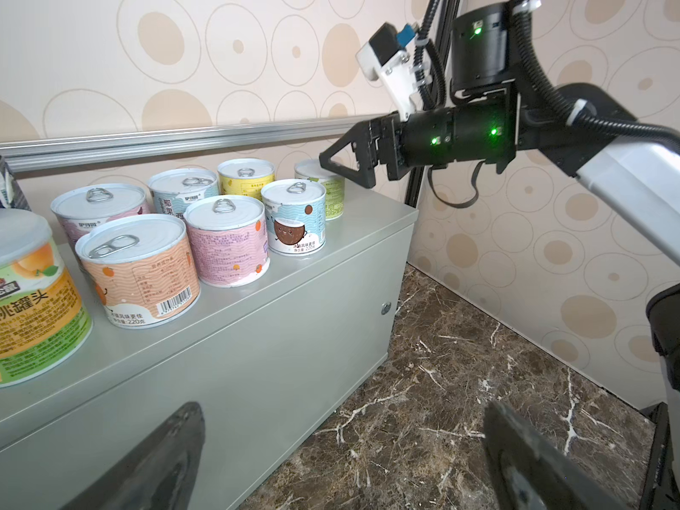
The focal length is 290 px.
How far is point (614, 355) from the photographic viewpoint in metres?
0.653

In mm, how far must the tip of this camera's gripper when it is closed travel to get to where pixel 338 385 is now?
458

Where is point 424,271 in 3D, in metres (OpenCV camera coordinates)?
(0.307, 0.056, 1.032)

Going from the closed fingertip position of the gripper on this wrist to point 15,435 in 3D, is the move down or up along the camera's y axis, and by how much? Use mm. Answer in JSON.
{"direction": "down", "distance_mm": 56}

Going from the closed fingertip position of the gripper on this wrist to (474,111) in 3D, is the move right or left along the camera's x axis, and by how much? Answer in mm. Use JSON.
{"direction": "right", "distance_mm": 136}

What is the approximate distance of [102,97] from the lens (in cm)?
40.4

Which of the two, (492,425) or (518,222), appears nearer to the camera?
(492,425)

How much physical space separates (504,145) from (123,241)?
1.161ft

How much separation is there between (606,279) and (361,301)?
0.588m

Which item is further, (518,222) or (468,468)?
(518,222)

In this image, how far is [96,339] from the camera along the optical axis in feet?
0.743

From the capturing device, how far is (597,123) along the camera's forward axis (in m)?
0.227

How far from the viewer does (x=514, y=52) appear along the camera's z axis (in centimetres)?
25.4

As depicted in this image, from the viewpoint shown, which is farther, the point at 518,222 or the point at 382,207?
the point at 518,222

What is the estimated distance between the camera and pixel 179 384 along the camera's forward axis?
10.27 inches

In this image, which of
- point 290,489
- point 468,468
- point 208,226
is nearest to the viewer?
point 208,226

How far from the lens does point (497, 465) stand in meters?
0.086

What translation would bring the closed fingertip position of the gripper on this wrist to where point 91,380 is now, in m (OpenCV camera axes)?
(-0.176, 0.032, 0.109)

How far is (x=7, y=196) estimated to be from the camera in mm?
220

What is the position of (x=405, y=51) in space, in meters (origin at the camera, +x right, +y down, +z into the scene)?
(0.071, -0.207, 0.308)

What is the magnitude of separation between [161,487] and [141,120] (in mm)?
514

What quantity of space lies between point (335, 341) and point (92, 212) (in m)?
0.329

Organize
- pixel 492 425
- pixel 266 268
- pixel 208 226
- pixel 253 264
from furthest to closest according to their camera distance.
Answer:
pixel 266 268, pixel 253 264, pixel 208 226, pixel 492 425

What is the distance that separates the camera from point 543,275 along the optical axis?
72.5 centimetres

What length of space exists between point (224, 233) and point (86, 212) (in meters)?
0.131

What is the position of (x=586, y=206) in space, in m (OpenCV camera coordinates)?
(0.543, -0.100, 0.619)

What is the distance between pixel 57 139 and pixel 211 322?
35.3 centimetres
